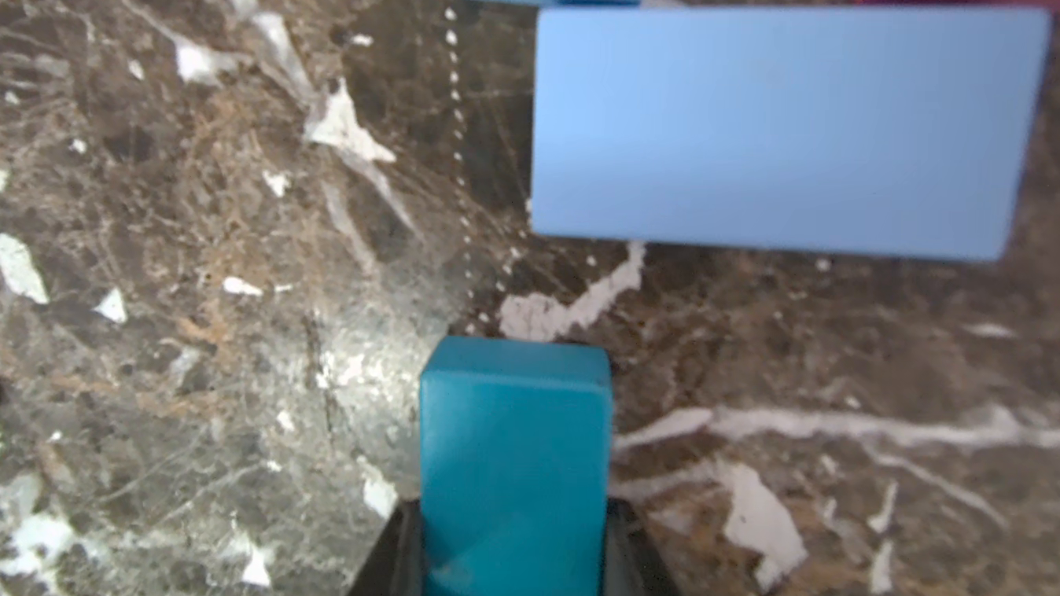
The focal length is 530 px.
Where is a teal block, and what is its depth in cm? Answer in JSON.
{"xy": [517, 403], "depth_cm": 8.2}
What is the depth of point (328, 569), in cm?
11.1
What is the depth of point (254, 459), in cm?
10.8
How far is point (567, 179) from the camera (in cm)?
7.3
